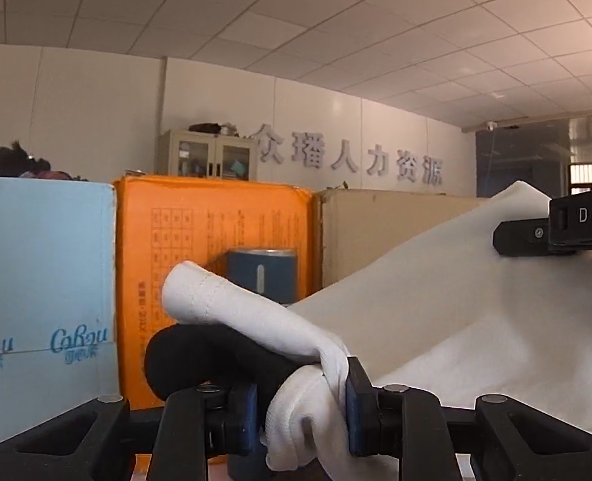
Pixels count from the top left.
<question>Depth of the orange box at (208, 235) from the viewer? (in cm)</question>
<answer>43.1 cm</answer>
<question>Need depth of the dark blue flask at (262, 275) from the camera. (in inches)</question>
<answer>14.9 in</answer>
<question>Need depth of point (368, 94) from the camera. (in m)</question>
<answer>5.098 m</answer>
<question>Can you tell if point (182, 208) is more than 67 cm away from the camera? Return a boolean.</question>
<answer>false</answer>
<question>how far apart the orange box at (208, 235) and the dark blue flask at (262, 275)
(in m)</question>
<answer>0.085 m</answer>
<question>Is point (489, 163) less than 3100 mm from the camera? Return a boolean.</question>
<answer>false</answer>
